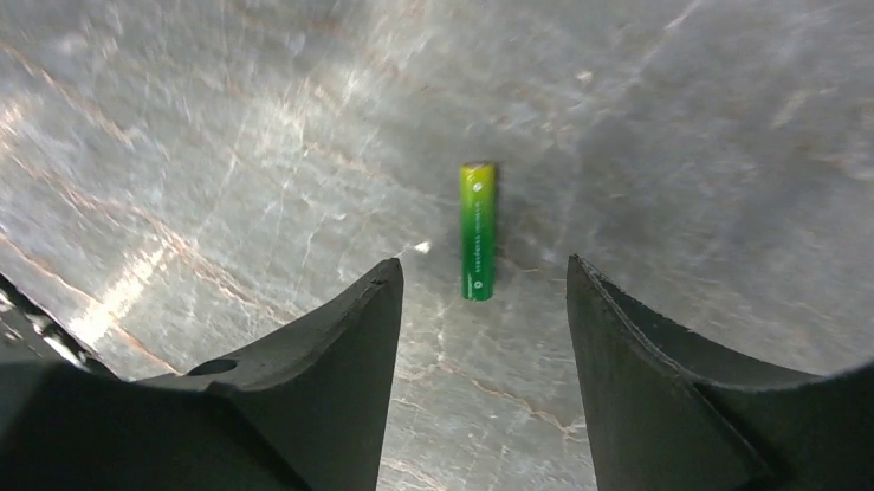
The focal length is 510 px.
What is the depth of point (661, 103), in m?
0.15
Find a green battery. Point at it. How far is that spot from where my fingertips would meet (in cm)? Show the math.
Where the fingertips would meet: at (483, 268), depth: about 14.9 cm
Green battery: at (478, 172), depth: about 15.7 cm
Ahead = object depth - fingertip depth = 15.7 - 14.9 = 0.8 cm
Right of the fingertips: about -0.2 cm
Down from the fingertips: about -2.9 cm
Total distance = sqrt(ahead^2 + right^2 + down^2) = sqrt(0.8^2 + (-0.2)^2 + (-2.9)^2) = 3.0 cm
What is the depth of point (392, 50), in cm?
15.3
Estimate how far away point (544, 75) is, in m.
0.15
